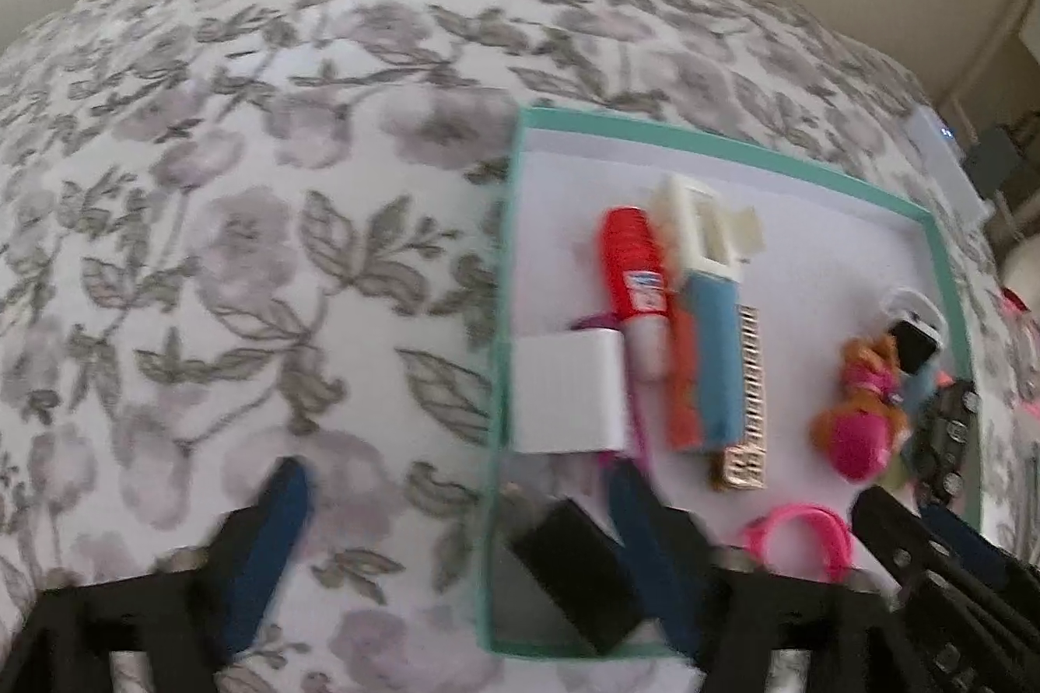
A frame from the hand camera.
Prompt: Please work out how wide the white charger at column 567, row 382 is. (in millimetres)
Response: About 40 millimetres.

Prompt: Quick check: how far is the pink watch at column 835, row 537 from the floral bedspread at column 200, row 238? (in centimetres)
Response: About 34 centimetres.

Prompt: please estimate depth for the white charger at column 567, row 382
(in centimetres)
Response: About 16 centimetres.

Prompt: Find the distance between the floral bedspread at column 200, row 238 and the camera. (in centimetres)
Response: About 23 centimetres.

